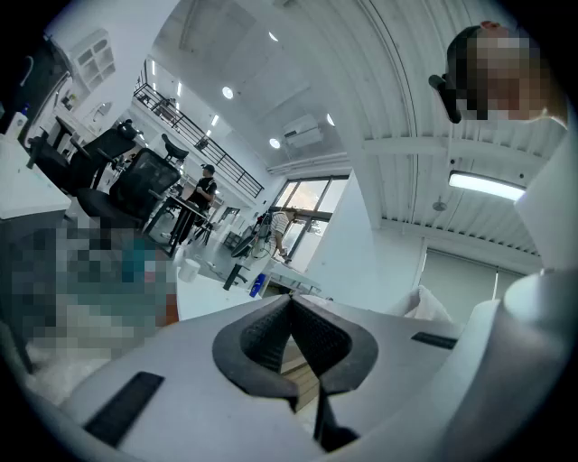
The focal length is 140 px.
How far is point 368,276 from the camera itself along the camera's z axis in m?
2.627

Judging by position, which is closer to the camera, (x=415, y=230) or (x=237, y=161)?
(x=415, y=230)

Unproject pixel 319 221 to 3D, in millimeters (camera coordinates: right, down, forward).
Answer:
(1016, -299, 4553)

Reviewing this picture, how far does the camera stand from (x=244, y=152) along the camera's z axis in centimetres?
586.6

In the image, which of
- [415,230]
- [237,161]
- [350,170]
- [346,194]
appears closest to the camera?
[415,230]

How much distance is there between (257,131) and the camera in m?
5.152

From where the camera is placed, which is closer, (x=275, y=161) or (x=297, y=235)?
(x=297, y=235)

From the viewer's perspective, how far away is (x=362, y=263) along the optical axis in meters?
2.841

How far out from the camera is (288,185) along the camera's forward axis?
6.702 m

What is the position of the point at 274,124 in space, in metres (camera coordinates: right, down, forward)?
(-0.594, -4.200, 4.583)

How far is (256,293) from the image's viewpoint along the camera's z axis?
938 millimetres

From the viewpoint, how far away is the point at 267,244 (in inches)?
80.41

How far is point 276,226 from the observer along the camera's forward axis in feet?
6.795

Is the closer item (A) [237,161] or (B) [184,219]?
(B) [184,219]

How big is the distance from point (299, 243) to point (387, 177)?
127.13 inches

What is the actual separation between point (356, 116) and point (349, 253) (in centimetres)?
274.6

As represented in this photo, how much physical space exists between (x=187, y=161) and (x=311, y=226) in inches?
215.96

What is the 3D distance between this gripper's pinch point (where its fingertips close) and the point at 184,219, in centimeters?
230.1

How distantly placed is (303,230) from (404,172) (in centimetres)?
338.9

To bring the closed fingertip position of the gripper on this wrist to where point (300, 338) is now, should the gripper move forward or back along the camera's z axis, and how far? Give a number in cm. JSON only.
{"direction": "back", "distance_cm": 2.0}

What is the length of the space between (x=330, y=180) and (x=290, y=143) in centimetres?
236.8

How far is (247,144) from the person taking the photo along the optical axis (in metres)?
5.770

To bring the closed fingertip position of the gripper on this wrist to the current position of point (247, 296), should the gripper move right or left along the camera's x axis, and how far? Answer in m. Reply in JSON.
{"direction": "left", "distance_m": 0.307}

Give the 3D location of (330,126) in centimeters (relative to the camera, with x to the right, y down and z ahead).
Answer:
(137.9, -343.0, 378.3)

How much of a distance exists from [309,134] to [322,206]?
2769mm

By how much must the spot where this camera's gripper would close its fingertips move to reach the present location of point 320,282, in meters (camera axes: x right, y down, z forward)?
(0.744, 1.227, 3.050)

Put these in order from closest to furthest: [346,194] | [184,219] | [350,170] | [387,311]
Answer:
[184,219] < [387,311] < [346,194] < [350,170]
